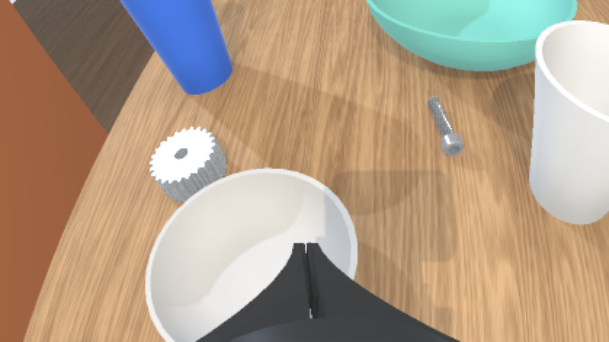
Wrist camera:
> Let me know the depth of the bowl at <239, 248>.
About 22.5 centimetres
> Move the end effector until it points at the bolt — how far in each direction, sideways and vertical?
Right: 8.5 centimetres / up: 2.0 centimetres
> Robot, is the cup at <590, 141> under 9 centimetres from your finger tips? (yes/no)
No
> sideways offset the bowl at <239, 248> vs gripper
Left: 3.1 centimetres
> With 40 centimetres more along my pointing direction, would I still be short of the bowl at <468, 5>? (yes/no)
No
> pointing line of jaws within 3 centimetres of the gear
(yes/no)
No
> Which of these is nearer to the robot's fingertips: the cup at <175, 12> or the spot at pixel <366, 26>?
The cup at <175, 12>
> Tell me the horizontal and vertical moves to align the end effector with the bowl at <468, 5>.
Right: 14.7 centimetres / up: 10.0 centimetres
